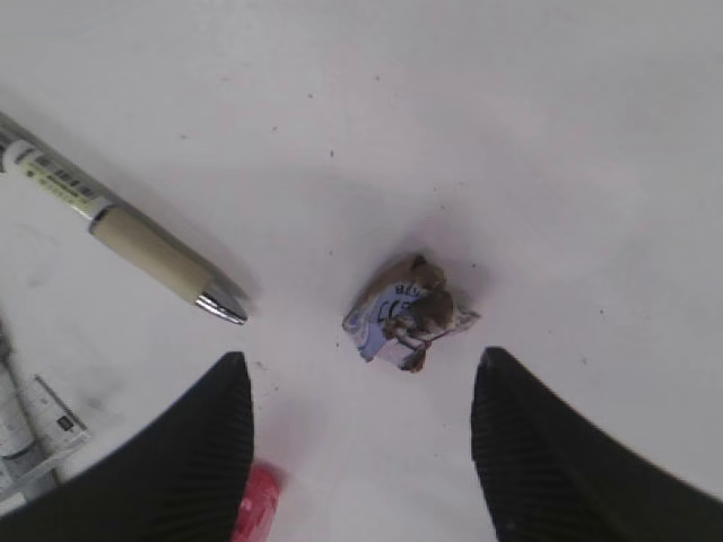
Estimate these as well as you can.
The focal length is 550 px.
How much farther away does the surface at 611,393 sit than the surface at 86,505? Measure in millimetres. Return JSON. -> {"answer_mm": 106}
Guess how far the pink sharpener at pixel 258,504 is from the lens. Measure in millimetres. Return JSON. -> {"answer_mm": 190}
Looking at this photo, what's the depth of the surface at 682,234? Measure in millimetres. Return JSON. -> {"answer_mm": 155}
